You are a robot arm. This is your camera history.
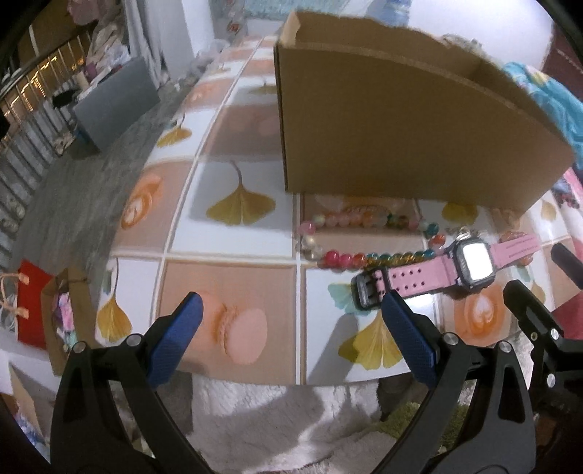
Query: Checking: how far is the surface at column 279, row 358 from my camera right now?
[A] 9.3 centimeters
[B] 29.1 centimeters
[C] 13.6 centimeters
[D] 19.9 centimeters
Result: [C]
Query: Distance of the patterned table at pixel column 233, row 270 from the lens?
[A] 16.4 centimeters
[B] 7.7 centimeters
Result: [A]
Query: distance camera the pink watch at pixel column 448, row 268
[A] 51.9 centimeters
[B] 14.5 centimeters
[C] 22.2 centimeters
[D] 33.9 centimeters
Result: [B]
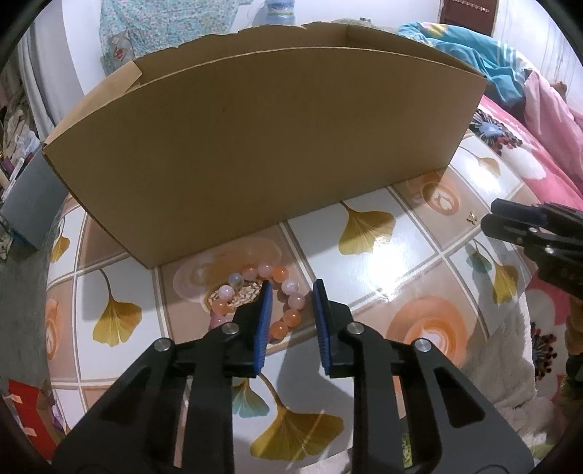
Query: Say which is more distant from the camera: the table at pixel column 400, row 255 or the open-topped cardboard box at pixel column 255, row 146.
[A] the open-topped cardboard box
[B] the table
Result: [B]
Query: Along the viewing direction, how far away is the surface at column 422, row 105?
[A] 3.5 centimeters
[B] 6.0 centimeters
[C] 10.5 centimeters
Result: [C]
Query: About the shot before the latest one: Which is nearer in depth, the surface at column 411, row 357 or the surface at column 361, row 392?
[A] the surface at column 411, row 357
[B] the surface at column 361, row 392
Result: [A]
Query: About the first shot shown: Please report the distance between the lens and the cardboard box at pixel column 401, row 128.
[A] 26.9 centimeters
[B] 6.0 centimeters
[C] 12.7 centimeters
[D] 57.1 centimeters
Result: [C]
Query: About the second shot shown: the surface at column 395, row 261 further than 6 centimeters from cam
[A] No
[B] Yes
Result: [B]
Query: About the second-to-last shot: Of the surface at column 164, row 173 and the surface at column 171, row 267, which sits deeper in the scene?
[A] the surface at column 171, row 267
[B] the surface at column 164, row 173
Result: [B]
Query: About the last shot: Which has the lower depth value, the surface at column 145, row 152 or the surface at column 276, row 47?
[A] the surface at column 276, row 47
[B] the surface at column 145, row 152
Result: [B]
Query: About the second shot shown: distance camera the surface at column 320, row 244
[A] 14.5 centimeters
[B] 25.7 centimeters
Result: [A]
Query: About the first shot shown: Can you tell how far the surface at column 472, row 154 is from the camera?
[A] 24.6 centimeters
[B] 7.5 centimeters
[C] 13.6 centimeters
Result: [C]
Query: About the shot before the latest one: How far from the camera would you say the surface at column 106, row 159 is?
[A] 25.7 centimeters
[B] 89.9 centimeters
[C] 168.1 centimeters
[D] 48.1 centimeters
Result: [B]
